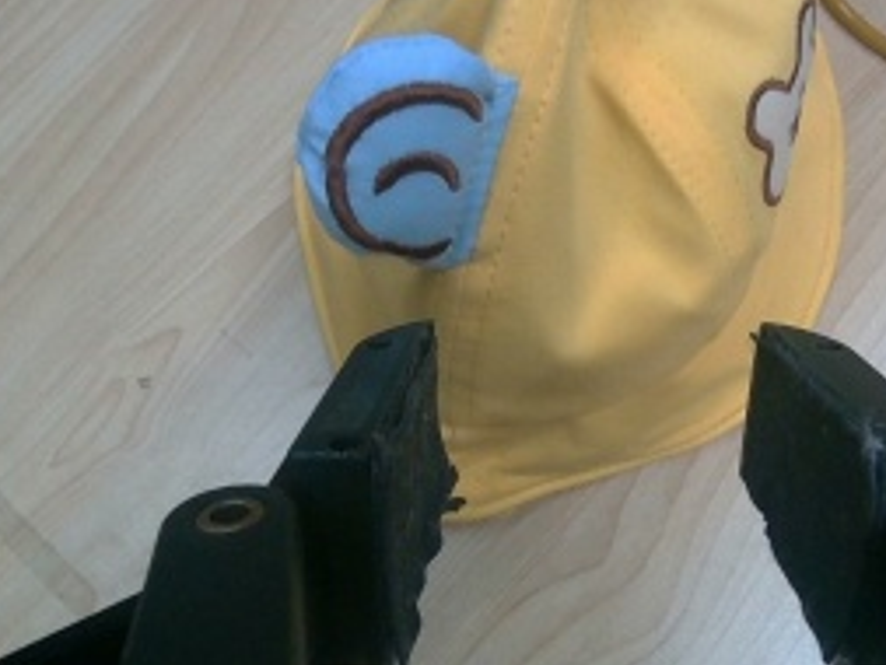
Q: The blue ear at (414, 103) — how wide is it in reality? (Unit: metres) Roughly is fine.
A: 0.04
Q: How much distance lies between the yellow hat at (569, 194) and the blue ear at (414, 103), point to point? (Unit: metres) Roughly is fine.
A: 0.04
